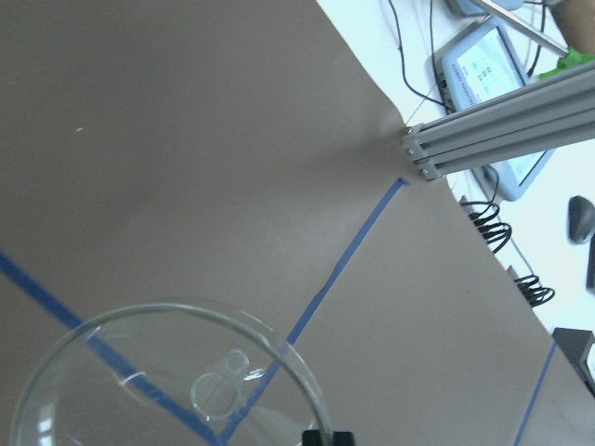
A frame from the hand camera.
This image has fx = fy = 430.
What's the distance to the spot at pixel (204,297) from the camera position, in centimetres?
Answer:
Approx. 38.3 centimetres.
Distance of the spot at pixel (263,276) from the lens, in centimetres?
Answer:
Approx. 41.6 centimetres.
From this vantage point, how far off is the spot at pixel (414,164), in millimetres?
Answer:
Approx. 539 millimetres.
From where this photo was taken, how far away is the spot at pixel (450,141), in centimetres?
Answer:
Approx. 48.2 centimetres.
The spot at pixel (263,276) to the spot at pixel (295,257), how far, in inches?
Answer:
Approx. 1.6 inches.
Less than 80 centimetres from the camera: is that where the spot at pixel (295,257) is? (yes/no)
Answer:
Yes.
